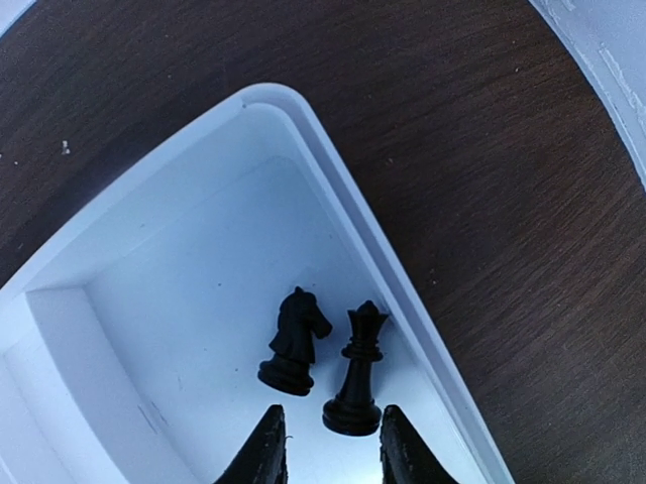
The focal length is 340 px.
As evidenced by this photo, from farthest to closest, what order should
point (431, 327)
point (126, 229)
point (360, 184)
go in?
1. point (360, 184)
2. point (126, 229)
3. point (431, 327)

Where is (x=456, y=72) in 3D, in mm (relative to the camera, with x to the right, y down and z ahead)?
(49, -64, 114)

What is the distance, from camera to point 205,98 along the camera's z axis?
0.12 meters

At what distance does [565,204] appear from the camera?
0.11 m

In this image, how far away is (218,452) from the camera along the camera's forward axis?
10.9 centimetres

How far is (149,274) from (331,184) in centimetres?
7.9

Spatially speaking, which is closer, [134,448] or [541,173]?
[134,448]

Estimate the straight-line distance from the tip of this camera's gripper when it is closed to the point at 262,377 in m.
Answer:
0.03

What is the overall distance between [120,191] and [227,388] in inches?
2.98

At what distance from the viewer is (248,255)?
0.11 meters

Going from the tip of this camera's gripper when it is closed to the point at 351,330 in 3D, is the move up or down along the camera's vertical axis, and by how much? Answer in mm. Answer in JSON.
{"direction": "up", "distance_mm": 25}

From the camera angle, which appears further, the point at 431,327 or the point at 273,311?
the point at 273,311

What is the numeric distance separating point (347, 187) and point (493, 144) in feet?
0.24

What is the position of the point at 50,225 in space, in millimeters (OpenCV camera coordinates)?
(-123, -6, 118)

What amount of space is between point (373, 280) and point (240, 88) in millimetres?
89

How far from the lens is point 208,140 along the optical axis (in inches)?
3.03

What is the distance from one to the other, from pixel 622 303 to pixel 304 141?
0.15m

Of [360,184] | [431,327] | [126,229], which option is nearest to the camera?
[431,327]

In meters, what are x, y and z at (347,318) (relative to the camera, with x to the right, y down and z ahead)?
(0.006, 0.026, 0.110)

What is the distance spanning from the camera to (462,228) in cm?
11.2

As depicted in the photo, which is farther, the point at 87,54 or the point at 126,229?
the point at 87,54

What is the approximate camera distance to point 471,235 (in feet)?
0.37

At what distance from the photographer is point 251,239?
0.11m

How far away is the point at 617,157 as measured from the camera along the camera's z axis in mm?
111

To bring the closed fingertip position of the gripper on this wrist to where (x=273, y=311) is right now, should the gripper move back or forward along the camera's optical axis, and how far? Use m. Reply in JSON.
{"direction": "forward", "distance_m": 0.018}

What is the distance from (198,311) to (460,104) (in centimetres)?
12.0

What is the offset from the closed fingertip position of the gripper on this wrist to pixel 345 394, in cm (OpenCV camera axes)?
(0.4, -0.7, 0.5)
